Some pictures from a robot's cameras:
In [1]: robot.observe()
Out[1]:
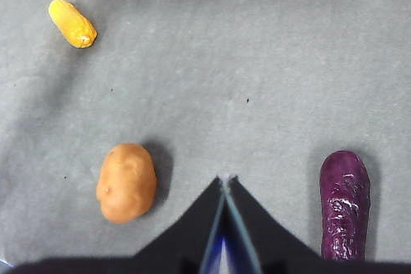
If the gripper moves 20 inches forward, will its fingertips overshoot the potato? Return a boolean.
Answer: true
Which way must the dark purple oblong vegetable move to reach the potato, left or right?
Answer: left
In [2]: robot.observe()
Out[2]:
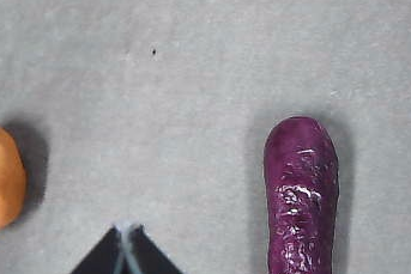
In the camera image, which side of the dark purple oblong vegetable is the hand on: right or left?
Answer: left
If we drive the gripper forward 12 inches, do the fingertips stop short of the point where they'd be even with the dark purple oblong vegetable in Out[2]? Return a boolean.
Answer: false
